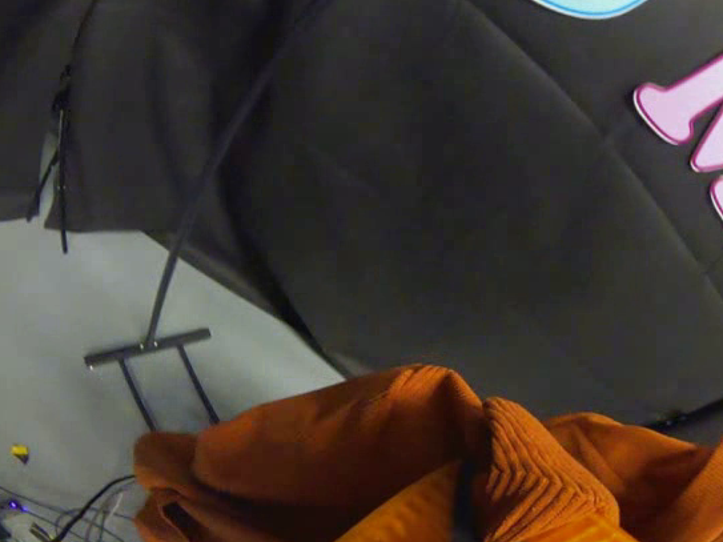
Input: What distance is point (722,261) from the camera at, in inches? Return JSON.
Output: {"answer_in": 20.1}
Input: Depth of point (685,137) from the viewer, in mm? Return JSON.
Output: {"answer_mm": 441}
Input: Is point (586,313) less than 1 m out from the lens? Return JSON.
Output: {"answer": true}
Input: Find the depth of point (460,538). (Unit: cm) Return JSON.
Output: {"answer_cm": 8.4}
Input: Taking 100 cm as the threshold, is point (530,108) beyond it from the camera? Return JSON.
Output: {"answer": false}
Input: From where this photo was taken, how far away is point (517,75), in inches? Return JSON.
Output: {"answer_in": 19.6}
